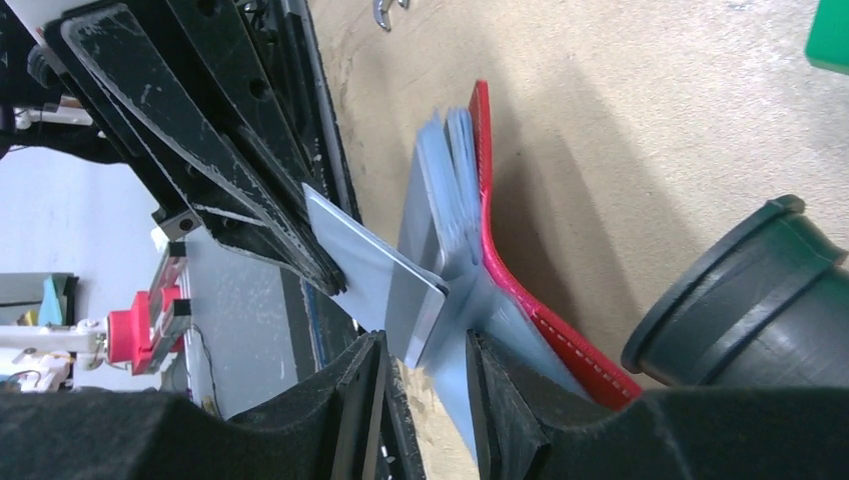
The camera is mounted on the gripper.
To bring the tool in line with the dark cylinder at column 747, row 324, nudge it right.
